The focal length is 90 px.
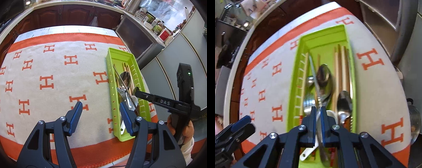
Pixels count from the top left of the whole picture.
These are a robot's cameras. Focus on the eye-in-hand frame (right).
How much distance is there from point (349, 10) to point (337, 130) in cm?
109.3

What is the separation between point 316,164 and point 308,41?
291 mm

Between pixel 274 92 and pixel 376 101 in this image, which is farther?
pixel 274 92

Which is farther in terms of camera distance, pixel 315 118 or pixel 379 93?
pixel 379 93

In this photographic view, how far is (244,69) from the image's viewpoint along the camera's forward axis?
0.561 meters

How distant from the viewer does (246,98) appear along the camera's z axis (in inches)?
14.27

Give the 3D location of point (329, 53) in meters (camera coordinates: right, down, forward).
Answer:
(0.026, -0.075, 0.215)

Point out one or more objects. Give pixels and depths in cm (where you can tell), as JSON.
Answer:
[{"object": "white plastic spoon", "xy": [311, 150], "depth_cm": 14.5}, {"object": "fork", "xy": [309, 103]}, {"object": "table knife", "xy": [315, 83], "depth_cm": 18.8}]

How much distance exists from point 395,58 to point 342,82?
735 mm

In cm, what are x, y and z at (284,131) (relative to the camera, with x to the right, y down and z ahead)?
(-8.8, 12.3, 20.3)

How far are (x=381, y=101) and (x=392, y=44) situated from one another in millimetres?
659

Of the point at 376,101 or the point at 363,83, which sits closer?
the point at 376,101

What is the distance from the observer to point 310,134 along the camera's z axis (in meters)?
0.073

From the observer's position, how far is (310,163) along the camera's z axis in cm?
14.2

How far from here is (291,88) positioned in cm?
17.4

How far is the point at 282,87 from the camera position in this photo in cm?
25.4

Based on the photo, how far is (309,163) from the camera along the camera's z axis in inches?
5.59

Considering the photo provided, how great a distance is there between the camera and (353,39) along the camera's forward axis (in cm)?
19.7
